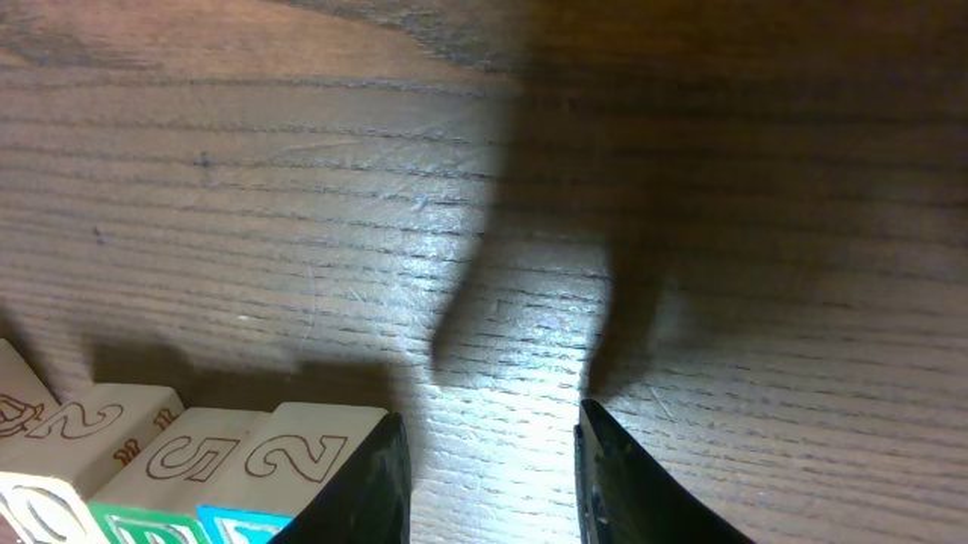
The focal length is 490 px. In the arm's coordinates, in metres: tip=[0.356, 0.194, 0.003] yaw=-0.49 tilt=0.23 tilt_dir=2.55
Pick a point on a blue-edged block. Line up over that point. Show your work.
Blue-edged block: at (230, 520)
Spot straight below the gripper: (492, 406)
Error right in the picture ≈ -0.045 m
Error up in the picture ≈ -0.013 m
Picture right, in the arm's axes = (cos(yaw), sin(yaw)) = (cos(-0.49), sin(-0.49)) = (0.882, -0.471)
Picture up, in the arm's axes = (-sin(yaw), cos(yaw)) = (0.471, 0.882)
Move = error right × picture right + error up × picture up = -0.045 × (0.882, -0.471) + (-0.013) × (0.471, 0.882) = (-0.046, 0.010) m
New position = tip + move = (0.356, 0.194) + (-0.046, 0.010) = (0.310, 0.204) m
Length of the move = √((-0.046)² + 0.010²) = 0.047 m
Lined up before moving (within 0.02 m)? 0.047 ≥ 0.02, so no
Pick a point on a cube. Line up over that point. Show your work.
Cube: at (76, 451)
Spot straight below the gripper: (492, 406)
Error right in the picture ≈ -0.091 m
Error up in the picture ≈ -0.012 m
Picture right, in the arm's axes = (cos(yaw), sin(yaw)) = (cos(-0.49), sin(-0.49)) = (0.882, -0.471)
Picture up, in the arm's axes = (-sin(yaw), cos(yaw)) = (0.471, 0.882)
Move = error right × picture right + error up × picture up = -0.091 × (0.882, -0.471) + (-0.012) × (0.471, 0.882) = (-0.086, 0.032) m
New position = tip + move = (0.356, 0.194) + (-0.086, 0.032) = (0.270, 0.226) m
Length of the move = √((-0.086)² + 0.032²) = 0.092 m
Lined up before moving (within 0.02 m)? 0.092 ≥ 0.02, so no
